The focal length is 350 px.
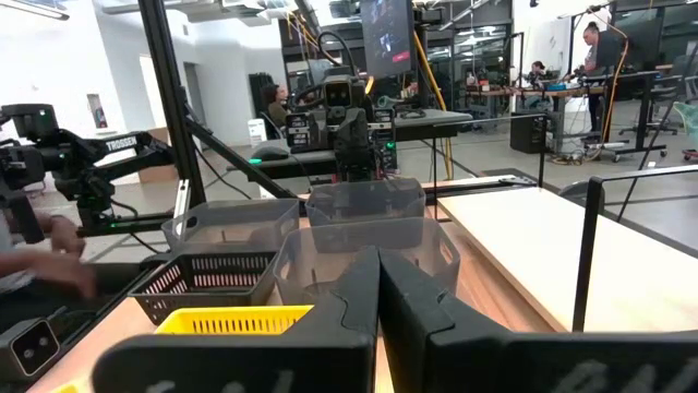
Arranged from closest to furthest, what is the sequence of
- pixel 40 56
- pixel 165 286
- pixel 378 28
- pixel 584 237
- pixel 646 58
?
1. pixel 584 237
2. pixel 165 286
3. pixel 378 28
4. pixel 646 58
5. pixel 40 56

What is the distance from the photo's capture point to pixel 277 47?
4481mm

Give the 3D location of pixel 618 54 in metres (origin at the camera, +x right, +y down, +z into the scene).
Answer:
(2.738, -1.453, 3.509)

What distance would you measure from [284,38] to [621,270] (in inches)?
184.99

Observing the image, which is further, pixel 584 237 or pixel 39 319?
pixel 39 319

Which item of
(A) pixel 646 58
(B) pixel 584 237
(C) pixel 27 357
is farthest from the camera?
(A) pixel 646 58

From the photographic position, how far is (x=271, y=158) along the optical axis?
1.11 meters

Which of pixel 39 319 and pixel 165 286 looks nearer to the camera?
pixel 39 319

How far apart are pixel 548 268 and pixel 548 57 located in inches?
174.19

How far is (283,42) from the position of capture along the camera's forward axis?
4.45 m

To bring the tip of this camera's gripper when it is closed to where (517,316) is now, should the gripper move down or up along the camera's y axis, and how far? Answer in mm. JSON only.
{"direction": "down", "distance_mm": 111}

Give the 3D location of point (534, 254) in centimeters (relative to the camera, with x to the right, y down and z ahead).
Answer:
(22.9, 6.8, 42.6)

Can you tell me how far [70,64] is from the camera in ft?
13.50

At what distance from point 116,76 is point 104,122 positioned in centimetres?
60.5

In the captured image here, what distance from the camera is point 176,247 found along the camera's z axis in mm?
565

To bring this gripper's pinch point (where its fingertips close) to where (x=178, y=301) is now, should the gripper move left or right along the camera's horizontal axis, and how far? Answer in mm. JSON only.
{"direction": "left", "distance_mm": 207}

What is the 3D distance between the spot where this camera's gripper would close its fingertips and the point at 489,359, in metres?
0.07

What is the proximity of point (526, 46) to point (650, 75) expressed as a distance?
1247 millimetres

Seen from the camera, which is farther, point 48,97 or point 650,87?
point 48,97

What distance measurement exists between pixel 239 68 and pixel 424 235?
4650 millimetres

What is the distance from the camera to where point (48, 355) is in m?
0.38

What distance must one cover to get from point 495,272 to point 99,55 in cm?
535.6

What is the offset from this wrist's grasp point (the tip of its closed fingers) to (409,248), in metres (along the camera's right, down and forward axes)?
(0.076, 0.049, 0.376)

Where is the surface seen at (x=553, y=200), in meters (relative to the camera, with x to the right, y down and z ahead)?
(0.351, 0.002, 0.595)

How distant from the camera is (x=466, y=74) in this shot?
4.33 meters

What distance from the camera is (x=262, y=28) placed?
14.473 ft

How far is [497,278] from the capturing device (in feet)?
1.52
